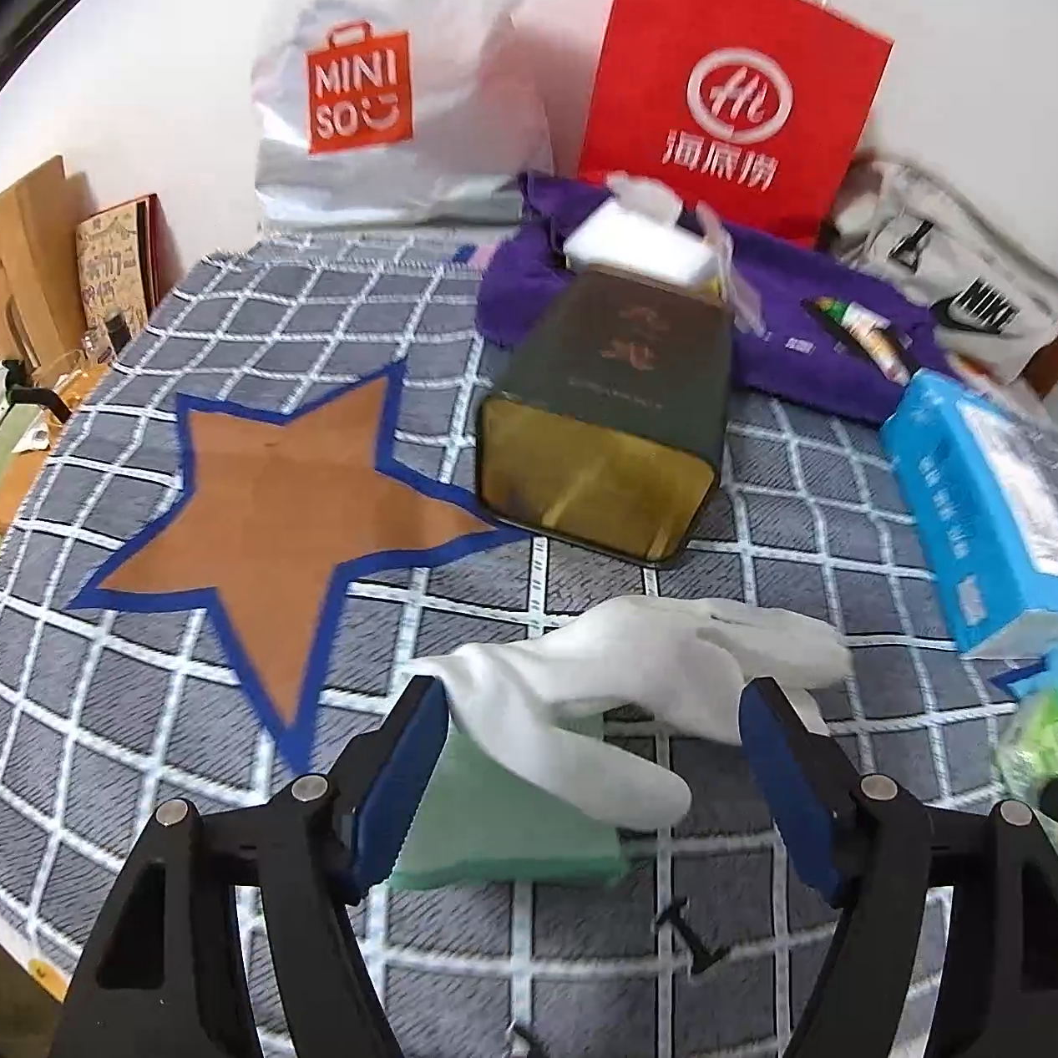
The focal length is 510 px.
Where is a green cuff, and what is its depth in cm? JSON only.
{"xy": [505, 828], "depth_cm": 12.3}
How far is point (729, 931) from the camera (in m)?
0.13
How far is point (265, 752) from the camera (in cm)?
12.9
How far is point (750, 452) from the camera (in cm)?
25.0
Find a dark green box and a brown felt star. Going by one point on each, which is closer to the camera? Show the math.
Dark green box: at (611, 424), depth: about 14.8 cm
Brown felt star: at (286, 508), depth: about 17.8 cm
Depths: 14.8 < 17.8
Answer: dark green box
